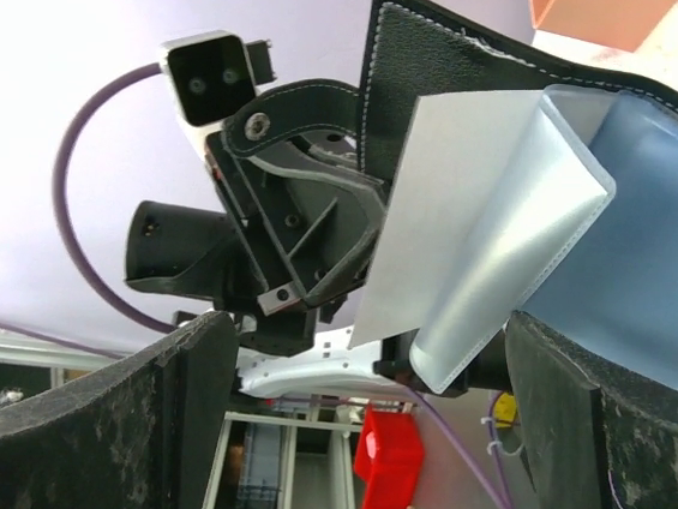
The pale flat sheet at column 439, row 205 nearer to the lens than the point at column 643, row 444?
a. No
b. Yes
a
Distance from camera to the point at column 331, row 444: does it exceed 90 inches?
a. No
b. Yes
b
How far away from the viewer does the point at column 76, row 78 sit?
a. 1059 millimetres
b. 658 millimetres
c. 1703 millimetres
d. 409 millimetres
b
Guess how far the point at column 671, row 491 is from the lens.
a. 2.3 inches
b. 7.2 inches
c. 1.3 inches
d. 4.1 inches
a
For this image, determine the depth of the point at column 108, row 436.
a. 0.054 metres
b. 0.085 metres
b
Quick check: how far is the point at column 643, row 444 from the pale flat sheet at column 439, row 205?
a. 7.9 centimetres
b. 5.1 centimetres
a
